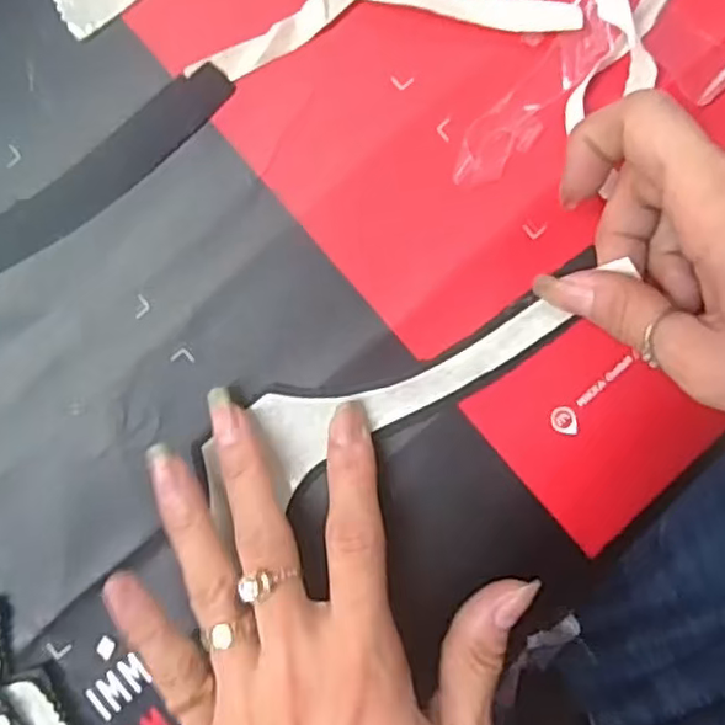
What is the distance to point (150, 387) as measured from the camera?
27.7cm

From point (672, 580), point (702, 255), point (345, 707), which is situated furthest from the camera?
point (672, 580)

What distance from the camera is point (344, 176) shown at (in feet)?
0.897

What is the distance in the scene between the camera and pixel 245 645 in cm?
25.4

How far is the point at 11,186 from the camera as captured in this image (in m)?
0.269

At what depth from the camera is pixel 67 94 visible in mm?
266

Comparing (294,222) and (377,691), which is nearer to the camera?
(377,691)

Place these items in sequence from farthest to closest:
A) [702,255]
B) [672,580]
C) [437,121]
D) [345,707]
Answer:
[672,580]
[437,121]
[345,707]
[702,255]

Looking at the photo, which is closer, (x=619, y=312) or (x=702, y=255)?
(x=702, y=255)

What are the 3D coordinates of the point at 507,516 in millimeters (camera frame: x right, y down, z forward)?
(51, 52, 283)

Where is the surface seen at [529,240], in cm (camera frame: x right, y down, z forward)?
(5.9, -4.4, 27.1)

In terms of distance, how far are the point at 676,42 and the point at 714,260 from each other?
0.105 metres

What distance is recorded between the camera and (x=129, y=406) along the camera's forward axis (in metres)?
0.277

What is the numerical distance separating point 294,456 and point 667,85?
0.185 metres

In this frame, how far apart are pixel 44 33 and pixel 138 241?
8.2cm

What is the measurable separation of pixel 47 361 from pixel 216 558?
9.3 cm

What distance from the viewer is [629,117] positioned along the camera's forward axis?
212 millimetres

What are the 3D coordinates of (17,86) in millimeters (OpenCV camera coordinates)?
(-124, -99, 266)

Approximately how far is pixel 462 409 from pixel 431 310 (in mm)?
36

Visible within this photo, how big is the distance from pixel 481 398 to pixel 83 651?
0.536 feet

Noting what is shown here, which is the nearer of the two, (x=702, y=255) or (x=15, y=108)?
(x=702, y=255)

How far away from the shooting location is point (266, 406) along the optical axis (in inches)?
10.81

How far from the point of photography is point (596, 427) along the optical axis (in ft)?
0.908
